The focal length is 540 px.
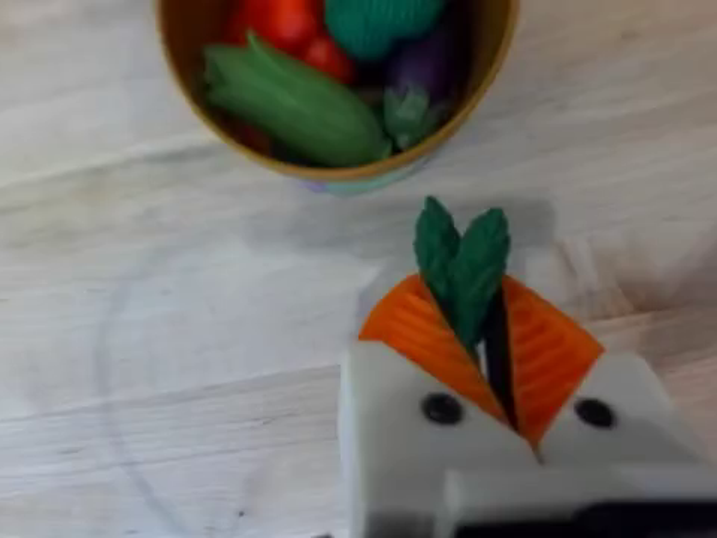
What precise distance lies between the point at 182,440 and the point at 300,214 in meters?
0.149

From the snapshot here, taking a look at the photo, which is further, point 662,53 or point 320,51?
point 662,53

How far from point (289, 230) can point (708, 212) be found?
8.87 inches

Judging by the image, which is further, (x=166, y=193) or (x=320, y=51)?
(x=166, y=193)

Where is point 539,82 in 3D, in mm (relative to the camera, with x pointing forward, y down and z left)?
(302, -101, -98)

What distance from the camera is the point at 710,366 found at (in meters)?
0.298

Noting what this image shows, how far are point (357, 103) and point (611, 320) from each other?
0.180 meters

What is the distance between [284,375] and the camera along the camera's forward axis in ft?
1.017

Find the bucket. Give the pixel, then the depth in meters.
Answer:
(193, 90), 0.219 meters

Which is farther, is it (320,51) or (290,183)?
(290,183)

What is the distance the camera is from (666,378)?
0.299 meters

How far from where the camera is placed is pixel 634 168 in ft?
0.984

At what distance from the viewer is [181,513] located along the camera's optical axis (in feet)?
1.026

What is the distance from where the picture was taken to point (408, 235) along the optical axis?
30.6 cm

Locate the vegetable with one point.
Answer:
(462, 266)

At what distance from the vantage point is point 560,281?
0.302 meters

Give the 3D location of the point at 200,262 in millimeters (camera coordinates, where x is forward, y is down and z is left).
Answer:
(313, -4, 92)

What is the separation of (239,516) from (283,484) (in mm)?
32

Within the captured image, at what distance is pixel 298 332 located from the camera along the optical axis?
31.0 cm
